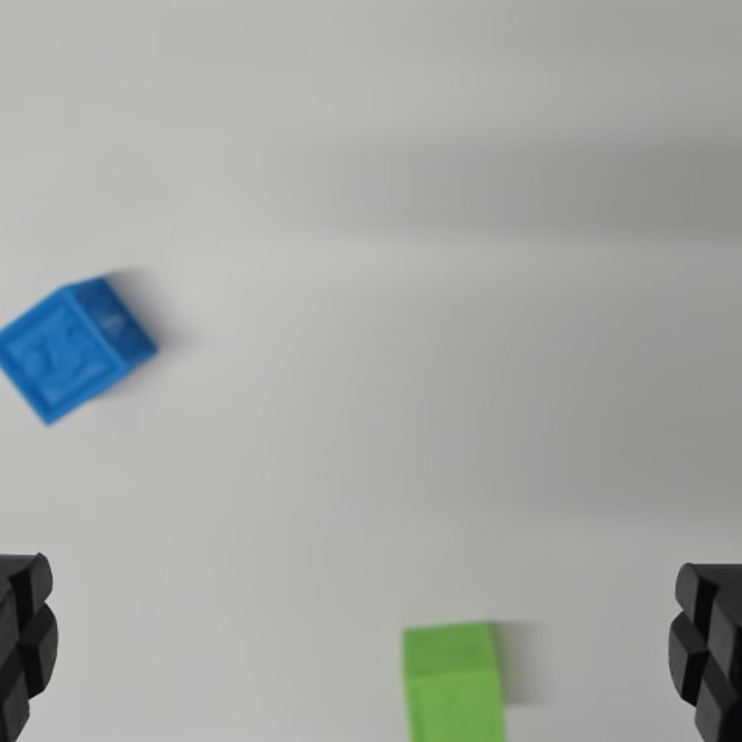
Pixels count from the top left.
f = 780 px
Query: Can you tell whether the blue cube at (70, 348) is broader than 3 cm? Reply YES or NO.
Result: YES
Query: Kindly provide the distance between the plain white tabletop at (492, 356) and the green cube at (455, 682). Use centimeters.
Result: The actual distance between the plain white tabletop at (492, 356) and the green cube at (455, 682) is close to 18.4 cm.
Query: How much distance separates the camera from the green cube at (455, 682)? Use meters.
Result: From the lens, the green cube at (455, 682) is about 0.438 m away.
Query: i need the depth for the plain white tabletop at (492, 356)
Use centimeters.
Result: Measured from the camera, the plain white tabletop at (492, 356) is 44.9 cm away.
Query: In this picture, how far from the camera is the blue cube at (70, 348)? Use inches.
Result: The camera sees the blue cube at (70, 348) at a depth of 16.0 in.
